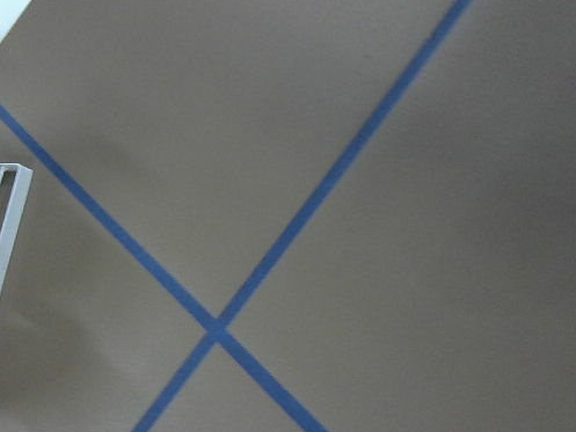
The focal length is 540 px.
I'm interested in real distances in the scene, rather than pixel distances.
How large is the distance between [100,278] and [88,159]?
106 mm

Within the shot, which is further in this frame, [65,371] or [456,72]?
[65,371]

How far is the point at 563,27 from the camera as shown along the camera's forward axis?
1.042 feet

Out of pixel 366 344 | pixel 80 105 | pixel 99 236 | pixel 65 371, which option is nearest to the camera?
pixel 366 344

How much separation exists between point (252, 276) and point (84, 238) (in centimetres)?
15.3

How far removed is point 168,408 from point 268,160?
0.576 ft

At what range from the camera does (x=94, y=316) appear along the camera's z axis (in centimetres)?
38.5

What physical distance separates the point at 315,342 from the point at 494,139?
0.507 feet

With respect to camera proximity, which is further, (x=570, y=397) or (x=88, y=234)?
(x=88, y=234)

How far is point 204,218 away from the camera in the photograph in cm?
37.4

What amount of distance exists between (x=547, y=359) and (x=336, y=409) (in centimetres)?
11.1

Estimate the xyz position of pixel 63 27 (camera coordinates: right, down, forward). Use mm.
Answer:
(-213, -180, 506)

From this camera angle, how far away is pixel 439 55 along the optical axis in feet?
1.12

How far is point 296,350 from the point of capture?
1.048ft

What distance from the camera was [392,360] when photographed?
29.6 cm

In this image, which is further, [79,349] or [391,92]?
[79,349]

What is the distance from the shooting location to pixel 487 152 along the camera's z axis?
12.29 inches

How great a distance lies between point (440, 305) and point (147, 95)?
0.28 metres

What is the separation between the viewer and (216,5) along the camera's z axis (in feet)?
1.42

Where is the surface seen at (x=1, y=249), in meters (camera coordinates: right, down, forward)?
(-0.238, 0.028, 0.436)

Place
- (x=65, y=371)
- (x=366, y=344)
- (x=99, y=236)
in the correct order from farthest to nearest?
(x=99, y=236) > (x=65, y=371) > (x=366, y=344)

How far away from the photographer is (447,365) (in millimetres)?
285

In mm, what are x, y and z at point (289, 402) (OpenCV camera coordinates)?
(1, 109, 311)
